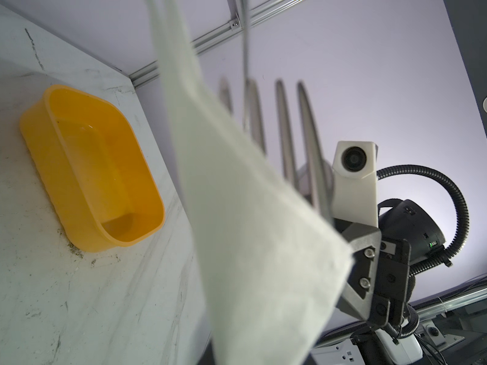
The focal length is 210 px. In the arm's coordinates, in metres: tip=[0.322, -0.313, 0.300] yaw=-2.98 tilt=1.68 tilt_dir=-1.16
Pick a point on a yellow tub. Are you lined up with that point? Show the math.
Yellow tub: at (80, 140)
Going straight down, the gripper lands: left of the image
Gap right in the image ~ -0.195 m (measured parallel to the ground, though from here the point appears right of the landing spot)
Gap up in the image ~ 0.304 m
Image right, in the arm's axes = (cos(yaw), sin(yaw)) = (cos(-2.98), sin(-2.98)) = (-0.987, -0.161)
Image up, in the arm's axes = (-sin(yaw), cos(yaw)) = (0.161, -0.987)
Move = gap right * image right + gap up * image up = -0.195 * (-0.987, -0.161) + 0.304 * (0.161, -0.987) = (0.241, -0.269) m
New position = tip + move = (0.322, -0.313) + (0.241, -0.269) = (0.563, -0.582) m
Distance to move = sqrt(0.241**2 + (-0.269)**2) = 0.361 m
Lined up (within 0.02 m)? 0.361 >= 0.02, so no
